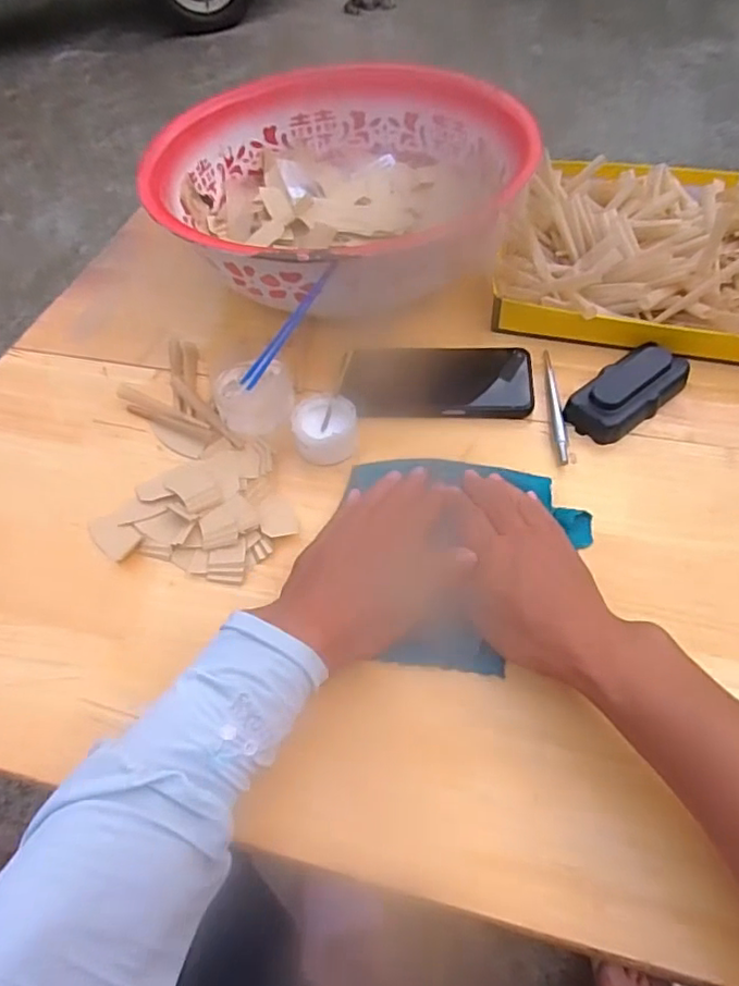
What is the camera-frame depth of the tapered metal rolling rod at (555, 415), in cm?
51.6
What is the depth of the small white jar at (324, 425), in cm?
49.3
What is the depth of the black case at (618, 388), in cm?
50.6
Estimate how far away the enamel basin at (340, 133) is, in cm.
61.2
